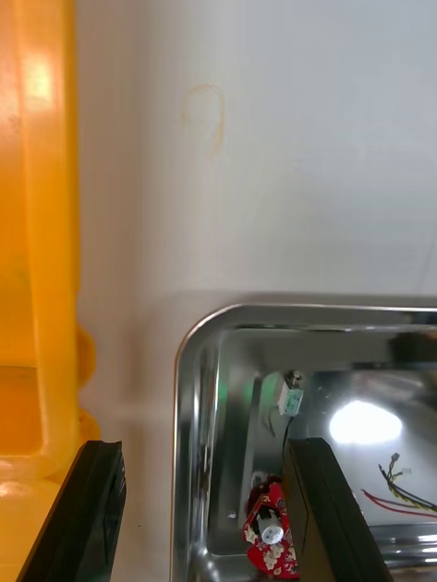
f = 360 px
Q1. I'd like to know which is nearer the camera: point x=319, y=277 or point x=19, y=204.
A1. Point x=19, y=204.

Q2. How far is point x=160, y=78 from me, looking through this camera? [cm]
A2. 17.5 cm.

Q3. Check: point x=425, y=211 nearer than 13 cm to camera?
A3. No.

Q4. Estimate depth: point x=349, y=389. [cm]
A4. 24.9 cm.

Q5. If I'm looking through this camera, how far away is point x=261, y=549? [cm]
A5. 27.3 cm.

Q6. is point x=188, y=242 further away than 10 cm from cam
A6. Yes.

